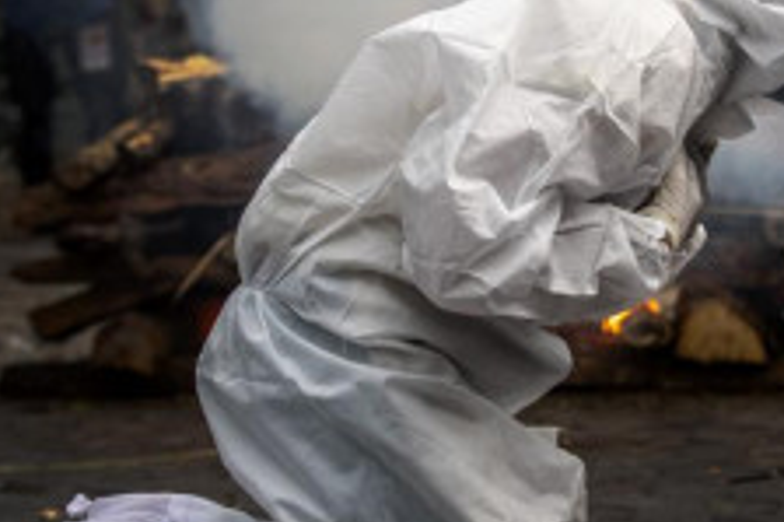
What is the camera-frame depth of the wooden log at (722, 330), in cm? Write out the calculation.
Edge pixels: (673, 347), (768, 347)
Real size across the view ≈ 32.2 cm
Apparent size = 768 - 673 = 95 px
Focal length ≈ 2500 px
Distance from the camera = focal length × real size / apparent size = 2500 × 32.2 / 95 = 847.4 cm
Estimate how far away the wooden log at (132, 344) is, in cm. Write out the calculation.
Edge pixels: (92, 347), (174, 346)
Real size across the view ≈ 28.8 cm
Apparent size = √((174 - 92)² + (347 - 346)²) = 82 px
Distance from the camera = focal length × real size / apparent size = 2500 × 28.8 / 82 = 878.0 cm
